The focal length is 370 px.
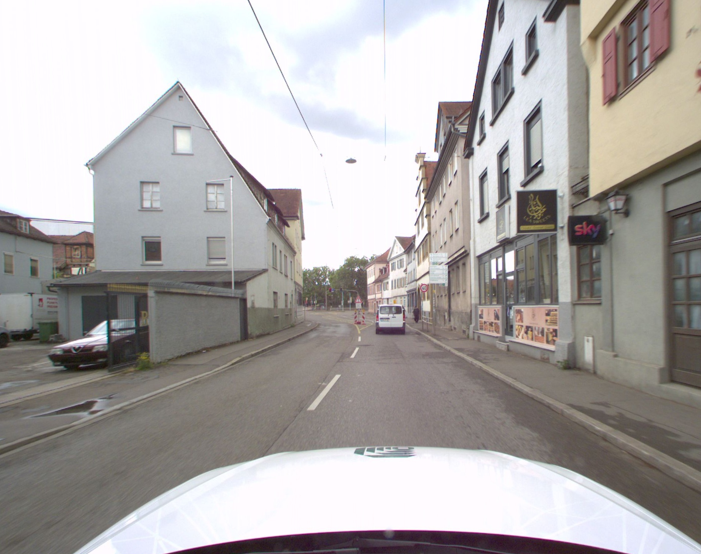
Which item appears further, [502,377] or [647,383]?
[502,377]

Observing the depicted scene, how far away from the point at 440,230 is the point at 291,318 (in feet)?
53.3

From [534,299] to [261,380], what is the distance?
7761mm

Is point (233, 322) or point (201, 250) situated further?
point (201, 250)

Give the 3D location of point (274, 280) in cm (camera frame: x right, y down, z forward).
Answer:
(-506, 29, 2530)

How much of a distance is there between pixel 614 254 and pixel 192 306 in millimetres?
12517

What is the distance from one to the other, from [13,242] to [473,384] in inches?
1312

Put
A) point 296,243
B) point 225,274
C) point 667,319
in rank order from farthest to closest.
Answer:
point 296,243 → point 225,274 → point 667,319

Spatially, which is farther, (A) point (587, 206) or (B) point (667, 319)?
(A) point (587, 206)

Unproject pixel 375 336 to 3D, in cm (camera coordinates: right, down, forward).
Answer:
(150, 343, 2094)

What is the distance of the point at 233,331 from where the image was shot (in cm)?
1710

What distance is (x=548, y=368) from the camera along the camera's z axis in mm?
7935

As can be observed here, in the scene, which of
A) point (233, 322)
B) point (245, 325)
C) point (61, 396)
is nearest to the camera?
point (61, 396)

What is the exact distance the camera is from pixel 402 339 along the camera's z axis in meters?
19.2

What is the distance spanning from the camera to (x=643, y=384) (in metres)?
5.54

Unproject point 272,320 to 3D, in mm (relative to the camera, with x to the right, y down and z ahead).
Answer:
(-4970, 2817, 24090)

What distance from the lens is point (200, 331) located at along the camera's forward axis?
13817 mm

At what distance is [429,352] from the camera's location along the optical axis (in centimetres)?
1279

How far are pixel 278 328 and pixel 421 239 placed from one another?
18.3 m

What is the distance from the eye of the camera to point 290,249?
33.8m

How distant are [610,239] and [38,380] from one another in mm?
12954

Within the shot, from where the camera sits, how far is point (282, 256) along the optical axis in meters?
29.5

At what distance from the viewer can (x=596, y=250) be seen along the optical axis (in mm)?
7200
